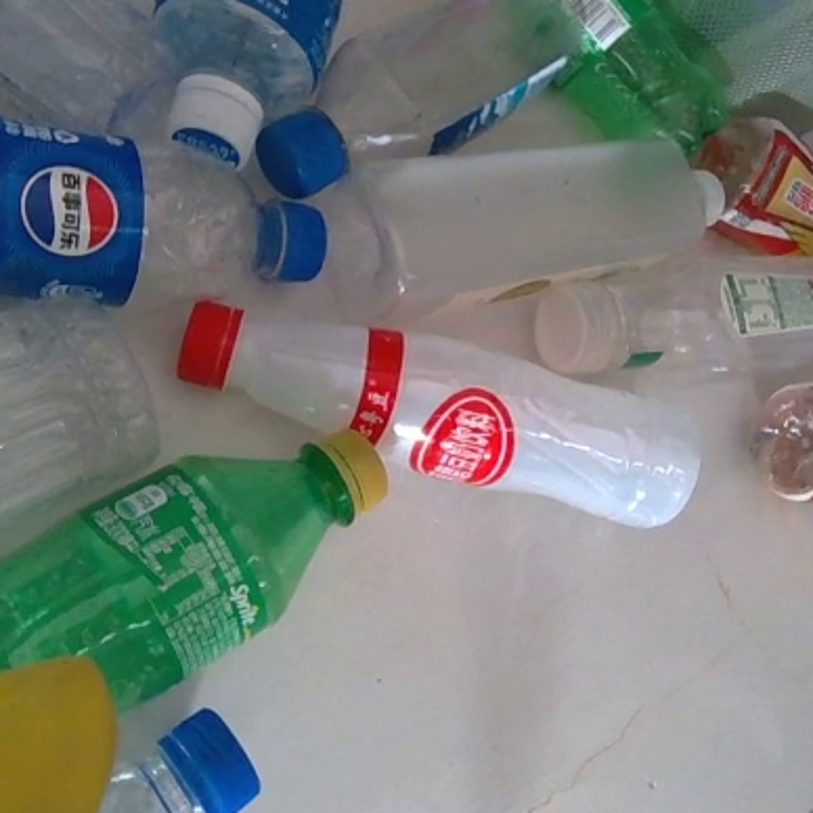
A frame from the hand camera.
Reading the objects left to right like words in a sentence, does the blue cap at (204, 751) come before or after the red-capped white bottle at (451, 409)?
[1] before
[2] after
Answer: 1
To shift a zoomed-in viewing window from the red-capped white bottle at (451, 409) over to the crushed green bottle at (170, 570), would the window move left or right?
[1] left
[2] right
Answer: 1
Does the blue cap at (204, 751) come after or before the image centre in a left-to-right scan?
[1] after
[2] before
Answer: 2
